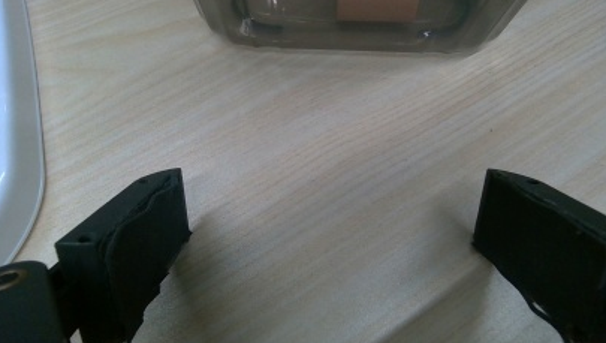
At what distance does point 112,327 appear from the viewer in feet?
0.203

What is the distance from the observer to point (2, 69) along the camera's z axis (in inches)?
4.85

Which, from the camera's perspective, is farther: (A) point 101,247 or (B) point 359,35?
(B) point 359,35

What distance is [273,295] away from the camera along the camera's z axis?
9.6 centimetres

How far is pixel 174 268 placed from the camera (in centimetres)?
10.0

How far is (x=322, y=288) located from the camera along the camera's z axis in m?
0.096

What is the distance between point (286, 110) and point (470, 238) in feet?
0.252

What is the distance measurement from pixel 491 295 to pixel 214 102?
0.372 feet

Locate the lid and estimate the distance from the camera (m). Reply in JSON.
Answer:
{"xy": [9, 138], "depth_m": 0.110}

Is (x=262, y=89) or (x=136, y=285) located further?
(x=262, y=89)

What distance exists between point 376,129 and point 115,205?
0.086 meters

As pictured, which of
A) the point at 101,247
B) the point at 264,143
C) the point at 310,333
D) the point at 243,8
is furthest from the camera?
the point at 243,8

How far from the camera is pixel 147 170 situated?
11.3 centimetres

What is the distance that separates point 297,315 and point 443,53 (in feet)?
0.382

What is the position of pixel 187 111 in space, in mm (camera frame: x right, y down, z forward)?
(-44, -23, 123)

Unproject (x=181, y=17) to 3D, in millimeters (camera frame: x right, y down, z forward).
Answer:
(-55, -70, 145)

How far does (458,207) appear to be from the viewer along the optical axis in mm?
106

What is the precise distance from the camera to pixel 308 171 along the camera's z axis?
0.369ft
